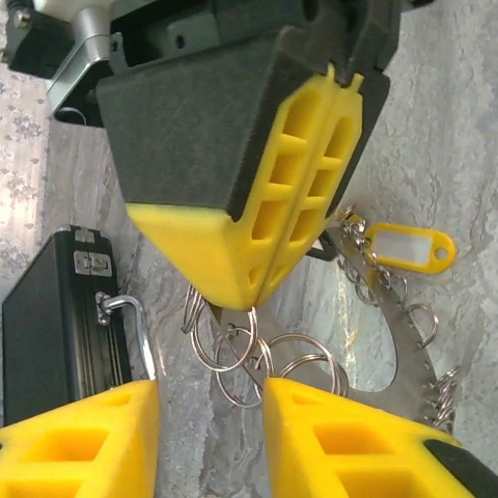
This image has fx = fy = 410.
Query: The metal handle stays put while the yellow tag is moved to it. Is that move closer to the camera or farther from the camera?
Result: farther
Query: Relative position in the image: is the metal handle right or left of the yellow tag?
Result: left
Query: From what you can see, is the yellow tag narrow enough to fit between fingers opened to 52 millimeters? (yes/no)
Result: yes
